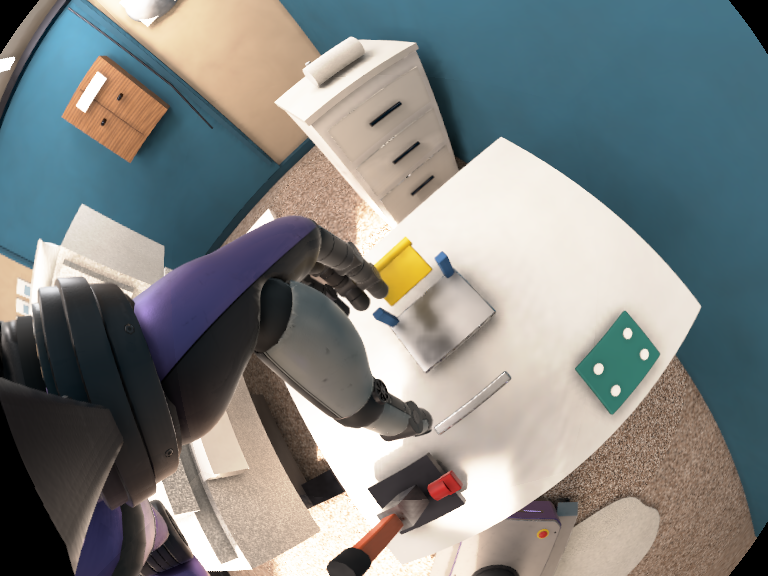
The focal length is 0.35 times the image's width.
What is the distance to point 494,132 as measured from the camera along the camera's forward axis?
3.368 ft

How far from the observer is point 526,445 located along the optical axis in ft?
1.00

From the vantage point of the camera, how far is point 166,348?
6.6cm

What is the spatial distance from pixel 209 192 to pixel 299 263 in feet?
7.99

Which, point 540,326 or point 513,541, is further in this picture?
point 513,541

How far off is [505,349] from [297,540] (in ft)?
3.48

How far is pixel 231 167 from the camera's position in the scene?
6.230ft

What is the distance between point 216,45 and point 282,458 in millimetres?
2840

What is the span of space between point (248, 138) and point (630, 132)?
7.890 ft

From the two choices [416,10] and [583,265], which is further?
[416,10]

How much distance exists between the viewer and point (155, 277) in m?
1.09

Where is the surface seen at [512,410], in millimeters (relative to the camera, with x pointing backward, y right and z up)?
(-333, 185, -177)

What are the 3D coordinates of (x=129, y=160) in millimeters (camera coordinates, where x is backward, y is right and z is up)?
(-1152, -1799, 901)

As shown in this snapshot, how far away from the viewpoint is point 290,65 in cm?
158.3

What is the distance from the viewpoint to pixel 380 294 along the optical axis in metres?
0.33

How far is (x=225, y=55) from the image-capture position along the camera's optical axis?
122.9cm

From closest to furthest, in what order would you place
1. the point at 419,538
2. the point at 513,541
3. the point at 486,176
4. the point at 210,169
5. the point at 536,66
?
the point at 419,538, the point at 486,176, the point at 536,66, the point at 513,541, the point at 210,169

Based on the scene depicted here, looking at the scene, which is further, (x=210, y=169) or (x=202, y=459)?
(x=210, y=169)

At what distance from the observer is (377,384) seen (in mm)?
162

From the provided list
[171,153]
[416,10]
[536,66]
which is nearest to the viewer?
[536,66]

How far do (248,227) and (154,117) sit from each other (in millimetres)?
1329

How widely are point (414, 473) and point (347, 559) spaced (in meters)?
0.20

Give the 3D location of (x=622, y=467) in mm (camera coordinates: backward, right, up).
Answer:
(-688, 1085, -817)
